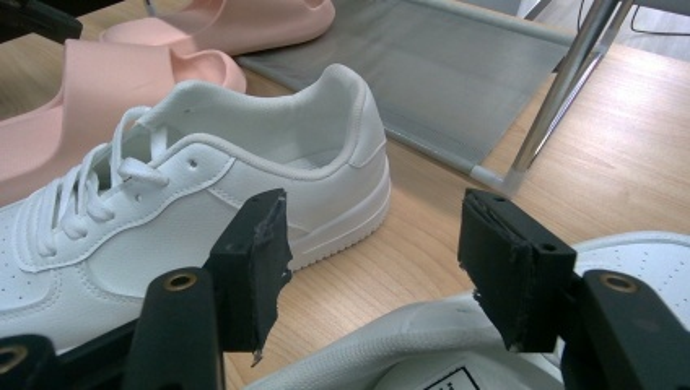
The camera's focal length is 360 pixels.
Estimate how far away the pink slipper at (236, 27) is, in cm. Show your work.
True span: about 23.9 cm
Endpoints: (113, 27), (327, 27)
Apparent span = 327 - 113 = 214 px
Distance = focal length * true span / apparent span = 360 * 23.9 / 214 = 40.2 cm
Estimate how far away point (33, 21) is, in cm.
31.3
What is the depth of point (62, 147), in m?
0.258
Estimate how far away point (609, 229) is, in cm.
24.5
